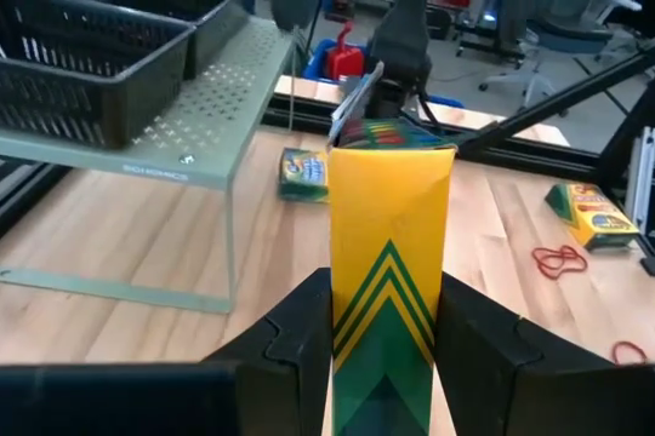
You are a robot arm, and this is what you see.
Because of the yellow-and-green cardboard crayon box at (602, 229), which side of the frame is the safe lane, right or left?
left
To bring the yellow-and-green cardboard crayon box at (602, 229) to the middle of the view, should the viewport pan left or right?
right
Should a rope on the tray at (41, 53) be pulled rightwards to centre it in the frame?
yes
